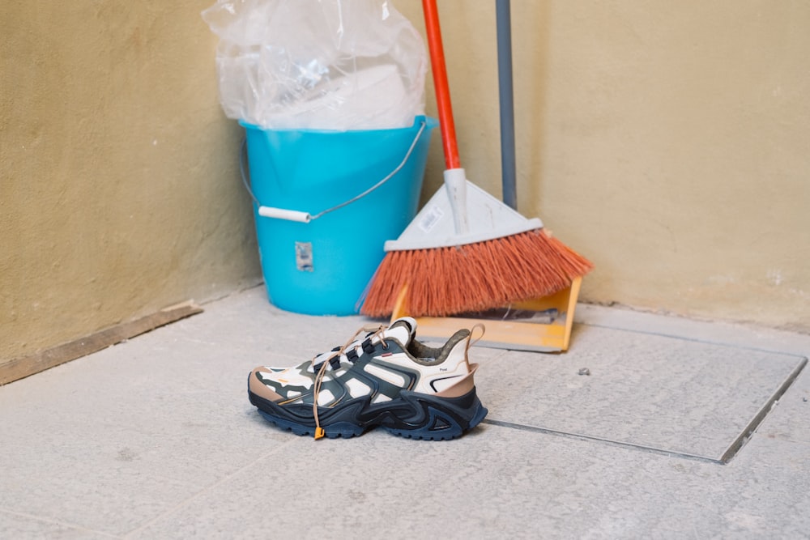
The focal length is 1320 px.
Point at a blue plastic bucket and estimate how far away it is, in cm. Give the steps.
Location: (331, 209)
Endpoints: (274, 304), (417, 116)
Span in the image = sqrt((417 - 274)^2 + (304 - 116)^2) = 236 px
True span ≈ 35.9 cm
Depth = focal length * true span / span in the image = 1320 * 35.9 / 236 = 200.8 cm
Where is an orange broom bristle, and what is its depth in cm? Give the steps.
Location: (474, 274)
Endpoints: (368, 291), (587, 260)
Span in the image = sqrt((587 - 368)^2 + (291 - 260)^2) = 221 px
True span ≈ 32.3 cm
Depth = focal length * true span / span in the image = 1320 * 32.3 / 221 = 192.9 cm
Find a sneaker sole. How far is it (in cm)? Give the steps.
Location: (382, 414)
Endpoints: (264, 416), (486, 414)
Span in the image = sqrt((486 - 264)^2 + (416 - 414)^2) = 222 px
True span ≈ 26.7 cm
Depth = focal length * true span / span in the image = 1320 * 26.7 / 222 = 158.8 cm
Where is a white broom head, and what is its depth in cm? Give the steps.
Location: (461, 217)
Endpoints: (385, 244), (542, 222)
Span in the image = sqrt((542 - 385)^2 + (244 - 222)^2) = 159 px
True span ≈ 23.5 cm
Depth = focal length * true span / span in the image = 1320 * 23.5 / 159 = 195.1 cm
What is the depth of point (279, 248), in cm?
204.4
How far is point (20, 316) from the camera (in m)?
1.79
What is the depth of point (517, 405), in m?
1.69
